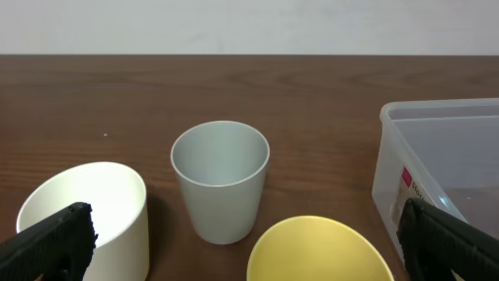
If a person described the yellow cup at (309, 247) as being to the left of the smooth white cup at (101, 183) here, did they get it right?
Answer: No.
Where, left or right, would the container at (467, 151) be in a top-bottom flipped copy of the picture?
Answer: Right.
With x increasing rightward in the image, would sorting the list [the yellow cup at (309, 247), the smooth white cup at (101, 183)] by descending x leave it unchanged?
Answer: Yes.
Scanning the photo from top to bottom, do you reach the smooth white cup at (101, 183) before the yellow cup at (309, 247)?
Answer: Yes.
